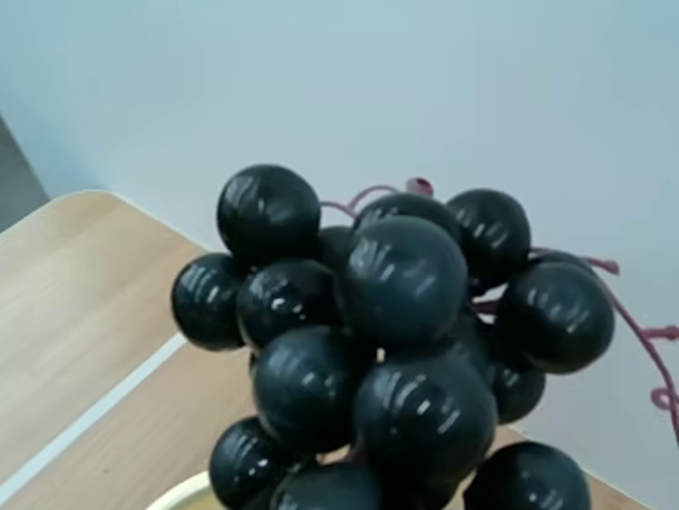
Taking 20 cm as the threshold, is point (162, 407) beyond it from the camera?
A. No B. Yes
B

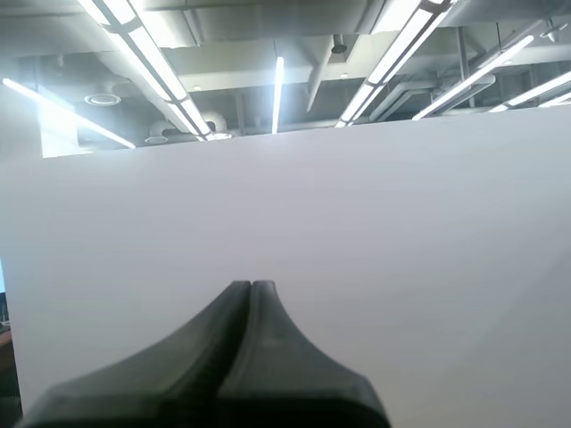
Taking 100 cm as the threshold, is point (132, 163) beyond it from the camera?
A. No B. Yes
A

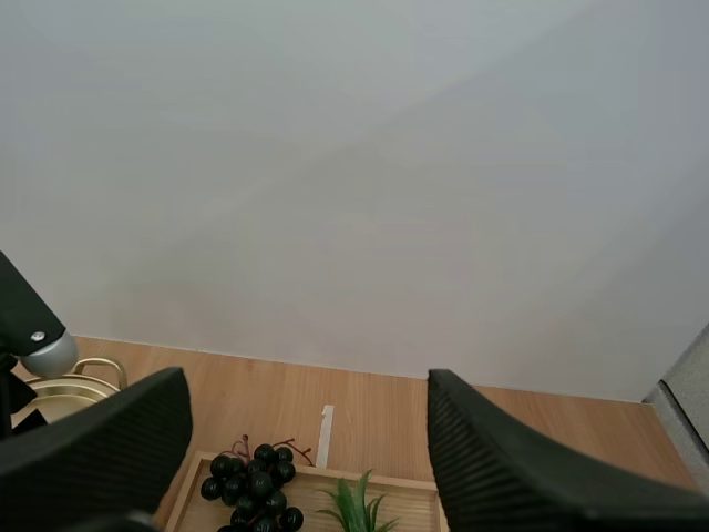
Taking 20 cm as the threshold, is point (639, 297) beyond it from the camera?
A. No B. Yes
B

